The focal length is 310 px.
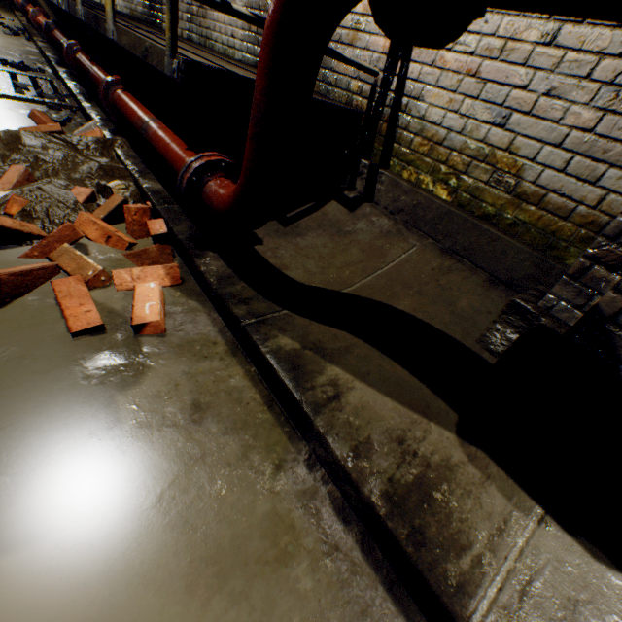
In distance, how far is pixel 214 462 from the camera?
1.07 metres

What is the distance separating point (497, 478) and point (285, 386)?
0.86 m

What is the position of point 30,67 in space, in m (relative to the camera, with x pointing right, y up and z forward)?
(-4.09, 3.55, 4.54)

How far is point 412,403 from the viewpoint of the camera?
1329 millimetres

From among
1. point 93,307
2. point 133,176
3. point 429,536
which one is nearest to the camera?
point 429,536

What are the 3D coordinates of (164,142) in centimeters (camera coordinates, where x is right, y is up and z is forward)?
(-96, 111, 204)

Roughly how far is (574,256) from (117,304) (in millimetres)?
2334

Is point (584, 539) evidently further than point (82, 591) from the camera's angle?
Yes

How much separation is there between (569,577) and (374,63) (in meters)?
2.96

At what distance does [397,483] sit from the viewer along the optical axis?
106 centimetres

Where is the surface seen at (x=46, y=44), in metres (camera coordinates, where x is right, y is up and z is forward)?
(-5.07, 5.11, 5.95)

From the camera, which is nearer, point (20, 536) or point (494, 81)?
point (20, 536)

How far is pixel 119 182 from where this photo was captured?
229 cm

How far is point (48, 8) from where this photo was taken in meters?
5.25

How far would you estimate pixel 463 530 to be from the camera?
0.99 metres

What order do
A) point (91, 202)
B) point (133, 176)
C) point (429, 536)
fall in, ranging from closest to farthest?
point (429, 536) → point (91, 202) → point (133, 176)

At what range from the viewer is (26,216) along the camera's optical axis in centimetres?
170

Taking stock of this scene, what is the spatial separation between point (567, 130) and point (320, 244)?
1414 mm

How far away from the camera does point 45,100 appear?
351cm

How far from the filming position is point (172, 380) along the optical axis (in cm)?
127

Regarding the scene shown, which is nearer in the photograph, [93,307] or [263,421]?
[263,421]

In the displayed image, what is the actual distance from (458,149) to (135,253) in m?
2.05

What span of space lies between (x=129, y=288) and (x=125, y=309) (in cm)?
16
